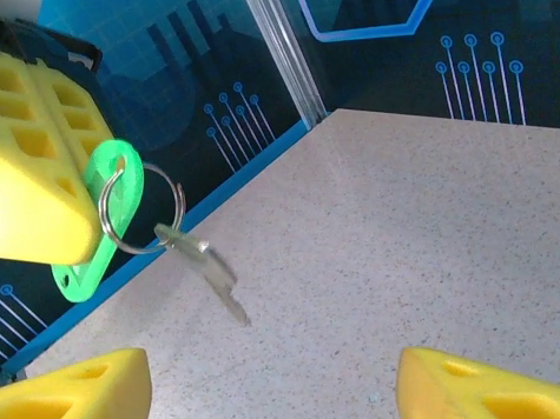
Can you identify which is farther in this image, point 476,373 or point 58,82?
point 58,82

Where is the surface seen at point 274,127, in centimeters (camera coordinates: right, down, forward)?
(-1.3, -16.7, 93.6)

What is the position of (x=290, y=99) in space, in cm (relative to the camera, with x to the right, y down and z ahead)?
(2.1, -22.6, 94.2)

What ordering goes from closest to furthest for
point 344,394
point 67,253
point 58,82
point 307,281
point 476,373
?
1. point 476,373
2. point 67,253
3. point 58,82
4. point 344,394
5. point 307,281

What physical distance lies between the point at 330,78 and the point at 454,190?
386mm

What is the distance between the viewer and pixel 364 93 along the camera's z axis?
827 millimetres

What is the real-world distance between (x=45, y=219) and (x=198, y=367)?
0.457m

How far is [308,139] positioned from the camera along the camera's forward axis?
0.862 metres

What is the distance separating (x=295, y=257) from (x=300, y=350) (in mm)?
150

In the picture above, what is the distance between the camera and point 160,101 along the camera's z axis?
78.4 centimetres

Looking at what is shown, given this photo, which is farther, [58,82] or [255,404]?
[255,404]

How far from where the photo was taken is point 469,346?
41.5cm

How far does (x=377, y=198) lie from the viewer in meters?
0.637

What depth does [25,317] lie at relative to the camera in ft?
2.408

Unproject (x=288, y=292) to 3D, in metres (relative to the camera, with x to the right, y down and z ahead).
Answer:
(0.010, 0.101, 0.567)

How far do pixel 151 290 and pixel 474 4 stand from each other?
0.588 metres

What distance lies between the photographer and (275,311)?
551 mm

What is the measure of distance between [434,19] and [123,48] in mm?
473

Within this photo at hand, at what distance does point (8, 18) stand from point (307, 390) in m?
0.398

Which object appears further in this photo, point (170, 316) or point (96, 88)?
point (170, 316)

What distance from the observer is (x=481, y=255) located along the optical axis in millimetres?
486

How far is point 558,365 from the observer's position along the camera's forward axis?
372 millimetres

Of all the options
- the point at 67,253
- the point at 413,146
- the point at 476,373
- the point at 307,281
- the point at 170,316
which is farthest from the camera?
the point at 413,146
